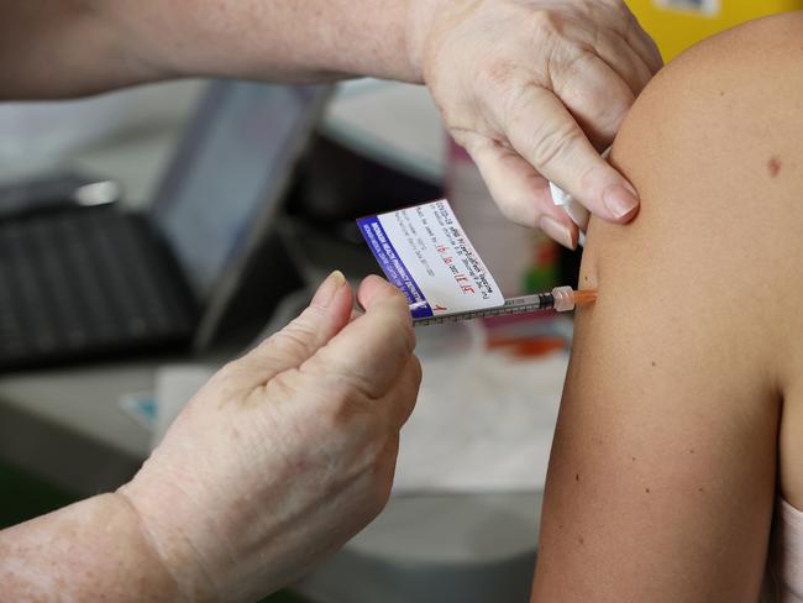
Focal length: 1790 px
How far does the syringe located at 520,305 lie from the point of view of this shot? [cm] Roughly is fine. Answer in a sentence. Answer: The syringe located at 520,305 has a depth from the camera of 74 cm.
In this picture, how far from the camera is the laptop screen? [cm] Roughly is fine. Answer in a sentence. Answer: From the lens, the laptop screen is about 119 cm away.
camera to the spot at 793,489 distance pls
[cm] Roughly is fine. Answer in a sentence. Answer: The z-distance from the camera to the spot at 793,489 is 70 cm.
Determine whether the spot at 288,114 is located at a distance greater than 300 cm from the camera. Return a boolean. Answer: False
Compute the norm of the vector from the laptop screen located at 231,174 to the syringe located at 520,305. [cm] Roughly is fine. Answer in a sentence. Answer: The syringe located at 520,305 lies at a distance from the laptop screen located at 231,174 of about 48 cm.
